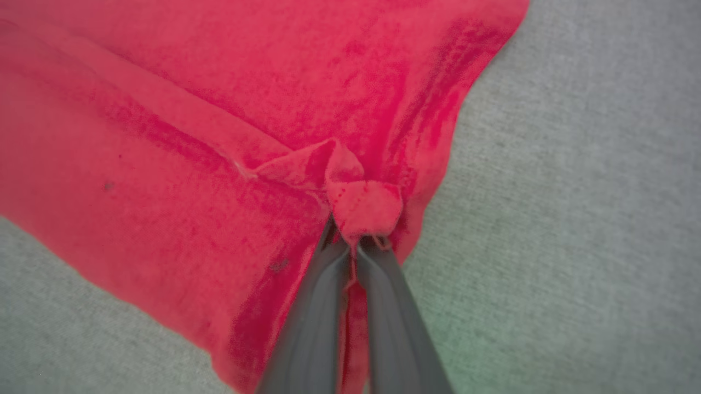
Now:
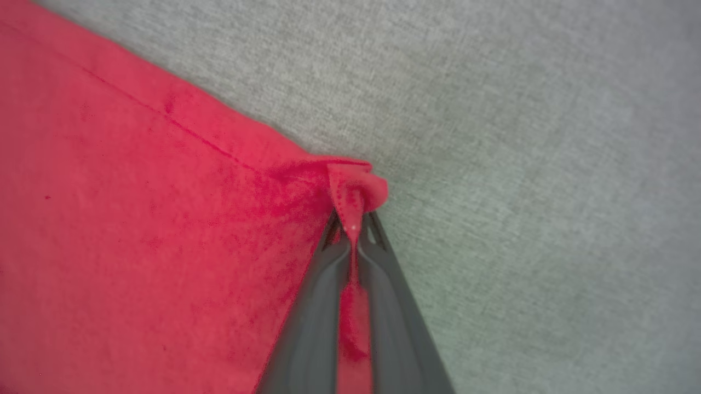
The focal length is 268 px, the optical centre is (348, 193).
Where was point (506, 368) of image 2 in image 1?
[630, 169]
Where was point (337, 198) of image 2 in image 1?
moved
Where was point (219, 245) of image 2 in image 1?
[343, 45]
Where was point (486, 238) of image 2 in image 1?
[567, 44]
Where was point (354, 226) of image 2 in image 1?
moved
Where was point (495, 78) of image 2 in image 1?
out of view
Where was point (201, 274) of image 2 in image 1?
[324, 70]
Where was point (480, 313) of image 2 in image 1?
[584, 109]
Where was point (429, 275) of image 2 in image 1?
[529, 73]
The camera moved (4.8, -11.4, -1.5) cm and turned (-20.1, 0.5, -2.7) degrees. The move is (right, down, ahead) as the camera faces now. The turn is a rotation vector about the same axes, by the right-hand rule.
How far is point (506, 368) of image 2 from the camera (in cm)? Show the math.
Match in image 1: (630, 169)
Lens distortion: too large to triangulate
Depth ≈ 11.0 cm
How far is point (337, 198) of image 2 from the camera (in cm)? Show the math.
Match in image 1: it moved, so can't triangulate
Depth ≈ 8.7 cm
